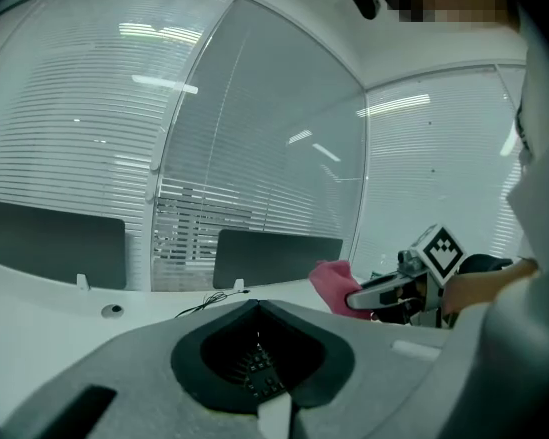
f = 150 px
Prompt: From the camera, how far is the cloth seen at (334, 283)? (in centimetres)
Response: Estimated at 23.0 cm.

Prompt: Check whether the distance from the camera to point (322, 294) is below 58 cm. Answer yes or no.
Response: Yes.

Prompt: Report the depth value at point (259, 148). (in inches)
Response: Somewhere near 23.6 in.

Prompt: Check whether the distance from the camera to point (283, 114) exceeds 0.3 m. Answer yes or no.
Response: Yes.

